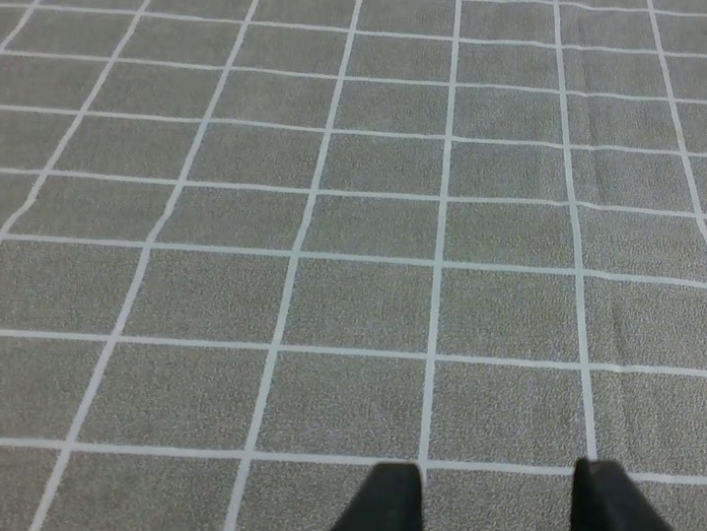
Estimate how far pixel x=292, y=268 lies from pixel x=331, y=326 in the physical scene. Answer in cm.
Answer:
about 2.9cm
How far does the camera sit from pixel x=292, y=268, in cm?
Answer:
about 30.0cm
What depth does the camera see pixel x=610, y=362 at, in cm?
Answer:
about 26.8cm
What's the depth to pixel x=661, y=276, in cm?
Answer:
about 29.6cm
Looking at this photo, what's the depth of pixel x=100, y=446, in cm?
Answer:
about 24.9cm
